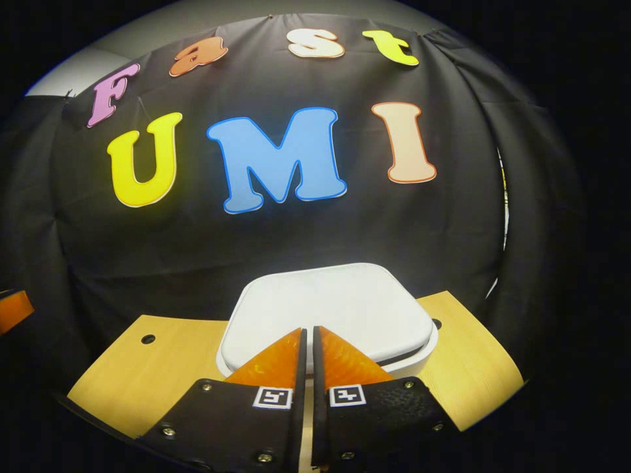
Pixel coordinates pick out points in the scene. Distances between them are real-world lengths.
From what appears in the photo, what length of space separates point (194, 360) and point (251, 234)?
1.444 feet

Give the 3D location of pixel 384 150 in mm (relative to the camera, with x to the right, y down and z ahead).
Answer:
(200, -280, 535)

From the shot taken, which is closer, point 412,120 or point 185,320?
point 412,120

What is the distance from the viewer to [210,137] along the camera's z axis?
0.459 m

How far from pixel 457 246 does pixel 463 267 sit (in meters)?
0.101

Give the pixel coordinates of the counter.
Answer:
(156,374)

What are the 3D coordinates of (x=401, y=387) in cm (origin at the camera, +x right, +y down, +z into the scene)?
(3.6, 7.0, 5.9)

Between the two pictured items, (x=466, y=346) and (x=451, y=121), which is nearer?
(x=466, y=346)

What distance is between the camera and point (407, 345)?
5.41 inches

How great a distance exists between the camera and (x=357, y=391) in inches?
2.39

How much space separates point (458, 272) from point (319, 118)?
747 mm

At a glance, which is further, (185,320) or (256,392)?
(185,320)

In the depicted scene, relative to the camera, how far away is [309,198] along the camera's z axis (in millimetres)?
558

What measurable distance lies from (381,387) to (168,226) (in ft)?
2.135

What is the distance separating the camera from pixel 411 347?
0.447 ft

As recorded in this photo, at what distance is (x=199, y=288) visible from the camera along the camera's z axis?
587mm

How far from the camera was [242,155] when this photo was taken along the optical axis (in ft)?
1.618

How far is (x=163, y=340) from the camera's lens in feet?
1.469
